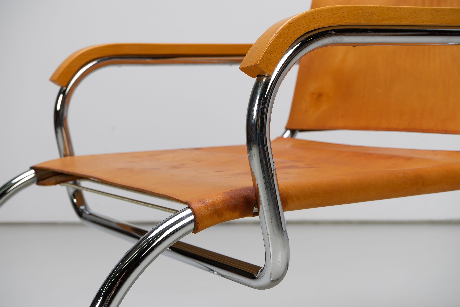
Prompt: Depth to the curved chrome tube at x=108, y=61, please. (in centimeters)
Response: 125 centimeters

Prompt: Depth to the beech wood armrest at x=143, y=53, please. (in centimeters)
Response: 127 centimeters

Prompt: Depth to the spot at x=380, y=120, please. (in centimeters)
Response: 135 centimeters

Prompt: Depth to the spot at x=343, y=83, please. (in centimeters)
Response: 142 centimeters

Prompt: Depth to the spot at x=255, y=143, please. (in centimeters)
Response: 88 centimeters

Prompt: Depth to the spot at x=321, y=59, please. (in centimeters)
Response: 146 centimeters

